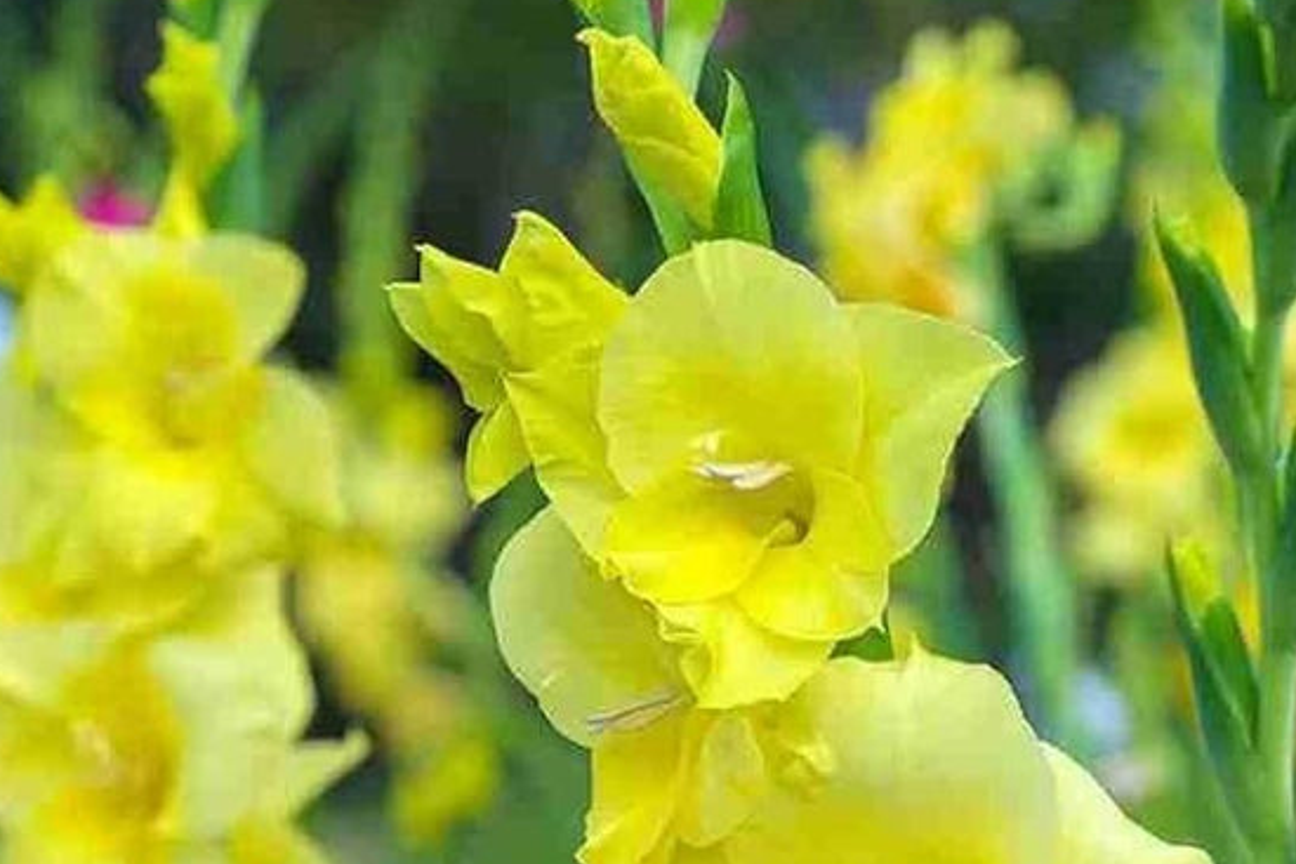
Q: Depth estimate for the yellow petal at 731,368, please.
A: Roughly 27.2 in.
Q: Of the spot at pixel 698,163 and the spot at pixel 111,335, which sits deeper in the scene?
A: The spot at pixel 111,335.
Q: How far away does the spot at pixel 74,690 sit from the point where this was shot?
A: Roughly 39.4 in.
Q: Give me the depth of the spot at pixel 809,368.
A: Roughly 27.5 in.
